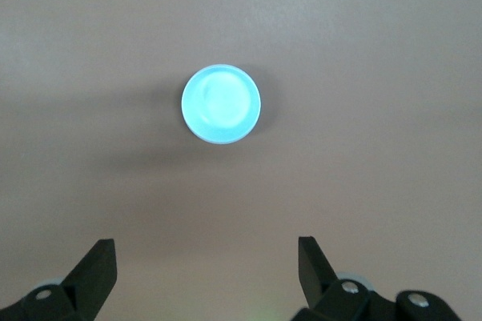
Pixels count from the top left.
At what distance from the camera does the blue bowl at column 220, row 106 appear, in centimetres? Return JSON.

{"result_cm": 51.2}

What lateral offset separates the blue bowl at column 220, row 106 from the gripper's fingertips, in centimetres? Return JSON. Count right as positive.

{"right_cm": 0.2}

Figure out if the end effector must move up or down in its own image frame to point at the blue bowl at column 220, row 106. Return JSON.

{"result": "up"}

